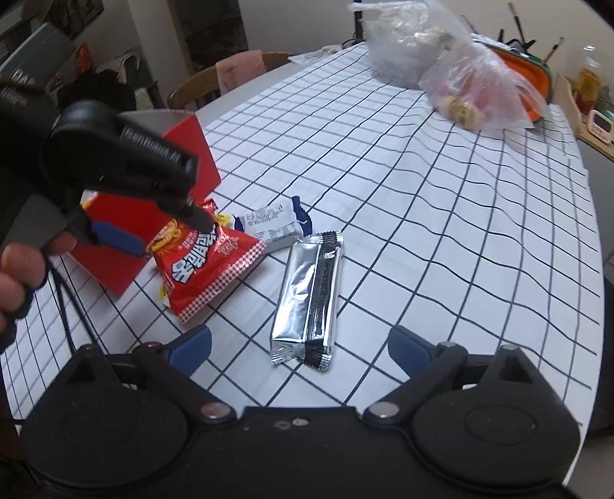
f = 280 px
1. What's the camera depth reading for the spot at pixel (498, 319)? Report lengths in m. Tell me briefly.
Estimated at 0.206 m.
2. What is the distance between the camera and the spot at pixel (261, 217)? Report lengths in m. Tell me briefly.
0.293 m from the camera.
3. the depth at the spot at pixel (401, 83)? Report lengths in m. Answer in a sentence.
It's about 0.502 m away.
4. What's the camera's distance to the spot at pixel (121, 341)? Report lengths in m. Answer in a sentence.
It's 0.244 m away.
